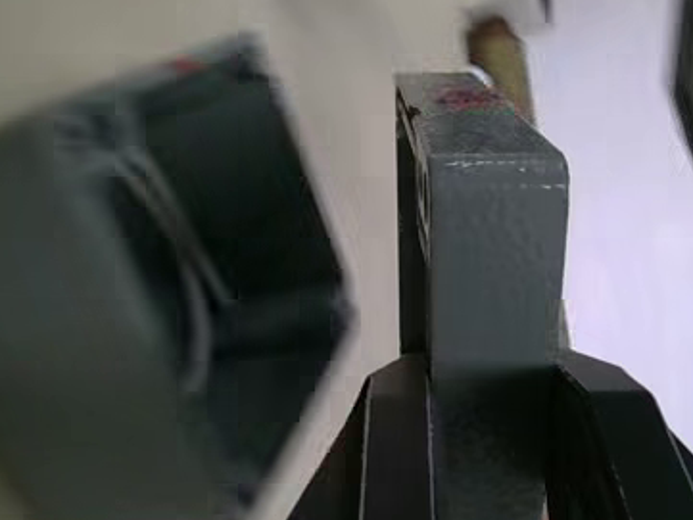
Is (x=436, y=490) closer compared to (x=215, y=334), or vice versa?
(x=436, y=490)

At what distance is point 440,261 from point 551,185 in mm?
15

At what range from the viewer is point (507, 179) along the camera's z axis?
0.082 metres

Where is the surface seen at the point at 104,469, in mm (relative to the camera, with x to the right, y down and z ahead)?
(-37, 32, 115)

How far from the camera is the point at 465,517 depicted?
93mm

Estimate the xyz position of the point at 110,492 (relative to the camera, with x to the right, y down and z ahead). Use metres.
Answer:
(-0.037, 0.036, 0.117)

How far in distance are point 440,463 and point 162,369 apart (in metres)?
0.048

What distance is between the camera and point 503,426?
0.088 meters

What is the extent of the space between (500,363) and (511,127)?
29 mm

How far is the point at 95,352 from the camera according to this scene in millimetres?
106

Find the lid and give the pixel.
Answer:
[482,283]

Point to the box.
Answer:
[112, 302]

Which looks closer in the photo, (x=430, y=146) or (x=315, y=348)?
(x=430, y=146)

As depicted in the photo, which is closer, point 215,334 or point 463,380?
point 463,380

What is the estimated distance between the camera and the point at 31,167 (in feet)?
0.322

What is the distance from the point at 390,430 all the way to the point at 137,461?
0.052m

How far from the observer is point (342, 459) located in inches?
2.98

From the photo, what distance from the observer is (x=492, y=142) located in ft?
0.284

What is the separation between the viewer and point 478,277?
85mm
